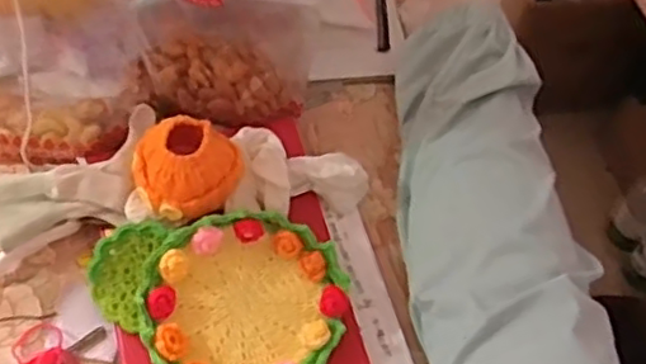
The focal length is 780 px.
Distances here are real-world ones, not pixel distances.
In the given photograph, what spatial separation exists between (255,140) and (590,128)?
843 mm

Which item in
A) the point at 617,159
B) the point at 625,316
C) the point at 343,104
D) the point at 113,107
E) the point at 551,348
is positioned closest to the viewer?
the point at 551,348

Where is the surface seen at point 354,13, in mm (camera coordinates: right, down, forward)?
(29, -156, 728)

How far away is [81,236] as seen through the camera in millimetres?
616

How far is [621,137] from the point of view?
124.6 cm

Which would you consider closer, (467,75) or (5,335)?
(5,335)

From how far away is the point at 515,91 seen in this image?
2.209 feet

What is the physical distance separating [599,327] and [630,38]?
679mm

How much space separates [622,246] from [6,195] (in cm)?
92.1

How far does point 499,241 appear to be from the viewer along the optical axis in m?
0.570

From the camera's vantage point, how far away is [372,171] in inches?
26.47

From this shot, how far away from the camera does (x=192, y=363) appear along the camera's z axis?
543mm

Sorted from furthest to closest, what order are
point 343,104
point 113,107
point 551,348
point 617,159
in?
point 617,159
point 343,104
point 113,107
point 551,348

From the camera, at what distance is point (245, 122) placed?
0.651 m

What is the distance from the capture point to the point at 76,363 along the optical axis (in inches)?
22.43

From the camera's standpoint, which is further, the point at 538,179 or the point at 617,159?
the point at 617,159

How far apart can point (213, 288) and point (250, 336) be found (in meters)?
0.045

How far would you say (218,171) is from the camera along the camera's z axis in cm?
57.5

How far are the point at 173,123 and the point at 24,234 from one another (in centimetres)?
14.3

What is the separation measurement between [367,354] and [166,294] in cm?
15.6

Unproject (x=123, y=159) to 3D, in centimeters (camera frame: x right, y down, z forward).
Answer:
(-15.3, -1.8, 59.1)

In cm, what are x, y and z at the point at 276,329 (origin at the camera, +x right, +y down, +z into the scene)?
(-3.5, 10.9, 57.4)

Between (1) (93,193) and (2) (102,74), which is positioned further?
(2) (102,74)
